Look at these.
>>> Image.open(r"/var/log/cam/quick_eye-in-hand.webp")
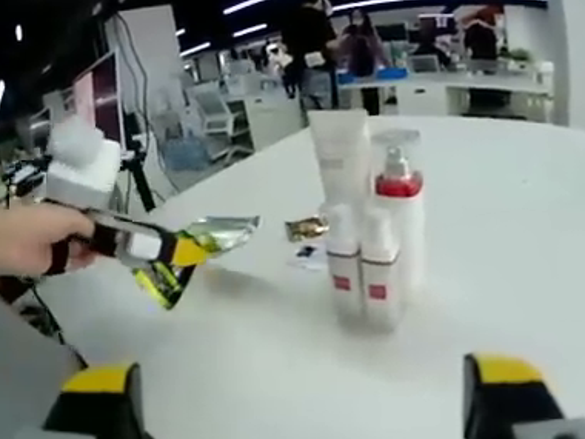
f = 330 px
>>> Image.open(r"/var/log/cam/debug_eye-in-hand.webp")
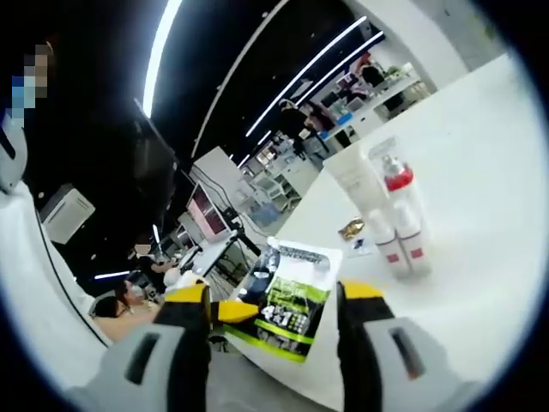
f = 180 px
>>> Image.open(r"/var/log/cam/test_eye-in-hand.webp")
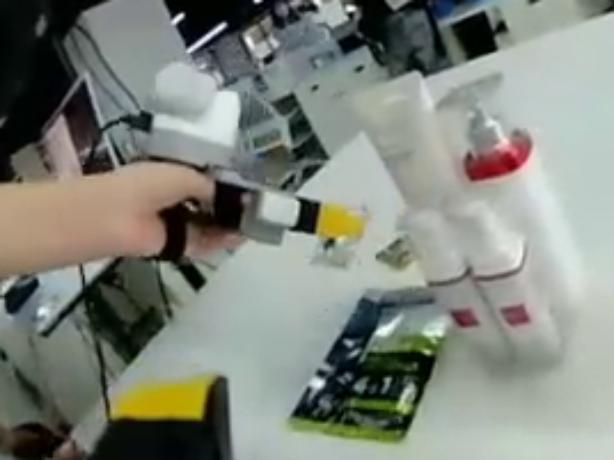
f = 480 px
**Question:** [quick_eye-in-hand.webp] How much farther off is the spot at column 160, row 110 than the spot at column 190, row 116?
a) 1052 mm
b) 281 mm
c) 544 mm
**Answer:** c)

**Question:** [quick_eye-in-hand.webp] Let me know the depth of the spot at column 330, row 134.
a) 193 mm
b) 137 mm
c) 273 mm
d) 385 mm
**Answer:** c)

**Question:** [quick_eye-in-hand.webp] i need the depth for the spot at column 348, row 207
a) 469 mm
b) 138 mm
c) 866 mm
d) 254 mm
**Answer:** d)

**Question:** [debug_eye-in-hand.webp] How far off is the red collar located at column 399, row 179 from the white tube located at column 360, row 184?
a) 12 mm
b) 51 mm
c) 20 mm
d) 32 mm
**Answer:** b)

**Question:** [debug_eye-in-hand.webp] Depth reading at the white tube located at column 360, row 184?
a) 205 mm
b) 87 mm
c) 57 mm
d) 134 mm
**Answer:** a)

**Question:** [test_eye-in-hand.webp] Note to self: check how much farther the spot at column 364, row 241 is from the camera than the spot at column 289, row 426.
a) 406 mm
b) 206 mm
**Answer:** b)

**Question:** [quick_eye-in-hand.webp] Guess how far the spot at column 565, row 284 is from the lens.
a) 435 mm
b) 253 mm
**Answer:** b)

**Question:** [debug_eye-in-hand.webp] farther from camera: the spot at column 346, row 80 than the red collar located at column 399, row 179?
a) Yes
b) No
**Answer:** a)

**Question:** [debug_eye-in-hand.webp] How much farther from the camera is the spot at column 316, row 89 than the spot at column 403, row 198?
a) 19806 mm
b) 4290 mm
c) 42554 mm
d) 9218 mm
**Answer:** b)

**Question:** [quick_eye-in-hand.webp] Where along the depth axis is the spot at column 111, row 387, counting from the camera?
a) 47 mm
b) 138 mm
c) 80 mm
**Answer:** c)

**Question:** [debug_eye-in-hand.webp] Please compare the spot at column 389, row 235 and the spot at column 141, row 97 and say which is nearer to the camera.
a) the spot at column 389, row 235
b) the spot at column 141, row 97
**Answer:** a)

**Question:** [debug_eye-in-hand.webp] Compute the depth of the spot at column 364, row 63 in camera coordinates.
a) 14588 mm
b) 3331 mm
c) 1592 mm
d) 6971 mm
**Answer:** b)

